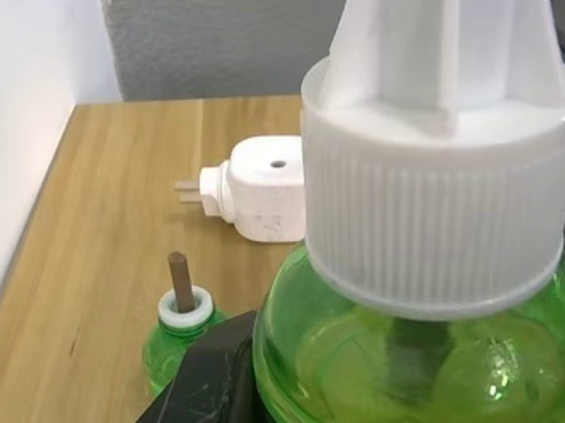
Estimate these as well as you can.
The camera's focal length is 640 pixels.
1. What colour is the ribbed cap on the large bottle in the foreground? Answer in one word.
White
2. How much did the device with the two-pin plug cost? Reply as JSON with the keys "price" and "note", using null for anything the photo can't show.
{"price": null, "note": "The photo can't tell what the device cost."}
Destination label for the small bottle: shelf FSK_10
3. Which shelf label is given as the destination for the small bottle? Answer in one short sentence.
The small bottle should go to shelf FSK_10.
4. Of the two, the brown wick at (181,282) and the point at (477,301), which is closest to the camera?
The point at (477,301).
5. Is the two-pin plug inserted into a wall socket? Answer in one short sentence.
No, its pins are exposed and it is lying on the surface.
